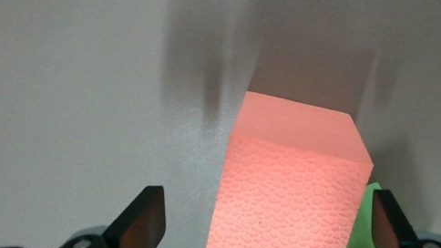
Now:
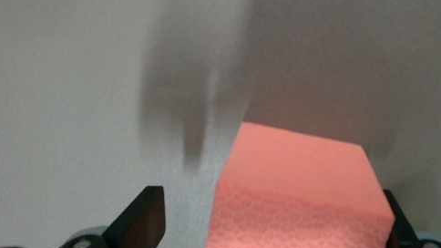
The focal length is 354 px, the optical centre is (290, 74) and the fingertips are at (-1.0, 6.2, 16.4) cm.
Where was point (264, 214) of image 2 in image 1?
[267, 159]
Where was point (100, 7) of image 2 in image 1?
out of view
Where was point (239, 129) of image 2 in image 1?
[244, 96]
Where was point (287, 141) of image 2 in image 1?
[285, 107]
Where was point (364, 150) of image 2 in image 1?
[351, 117]
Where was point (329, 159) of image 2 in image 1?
[320, 121]
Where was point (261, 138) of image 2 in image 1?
[264, 103]
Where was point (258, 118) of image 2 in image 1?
[260, 88]
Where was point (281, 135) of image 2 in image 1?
[280, 101]
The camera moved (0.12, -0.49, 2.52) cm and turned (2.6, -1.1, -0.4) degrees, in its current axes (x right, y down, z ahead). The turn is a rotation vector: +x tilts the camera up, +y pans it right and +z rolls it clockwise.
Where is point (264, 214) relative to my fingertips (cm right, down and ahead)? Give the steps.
Match in image 1: (267, 159)
Lens distortion: small
With the camera's turn undone = (267, 159) rotated by (-2.6, 1.1, 0.4) degrees = (273, 176)
Parallax in y = 176 − 214 = -38 px
Pixels from centre = 176 − 74 = 102 px
Depth = (focal length × move down − pixels from centre × move ahead) / parallax = (354 × (-0.49) − 102 × 2.52) / (-38) = (-173.46 − 257.04) / (-38) = -430.5 / (-38) = 11.3 cm
Right of the camera = (x − centre x) × depth / focal length = (264 − 290) × 11.3 / 354 = -0.8 cm
Down from the camera = (y − centre y) × depth / focal length = (214 − 74) × 11.3 / 354 = 4.5 cm
Offset = (right, down, depth) − fingertips = (-0.8, 4.5, 11.3) − (-1.0, 6.2, 16.4) = (0.2, -1.7, -5.1) cm
Between the fingers? no
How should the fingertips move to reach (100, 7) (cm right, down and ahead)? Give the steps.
Match in image 1: out of view, so can't triangulate
Depth ≈ 16.4 cm
Right of the camera = (x − centre x) × depth / focal length = (100 − 290) × 16.4 / 354 = -8.8 cm
Down from the camera = (y − centre y) × depth / focal length = (7 − 74) × 16.4 / 354 = -3.1 cm
Offset = (right, down, depth) − fingertips = (-8.8, -3.1, 16.4) − (-1.0, 6.2, 16.4) = (-7.8, -9.3, 0.0) cm
Between the fingers? no
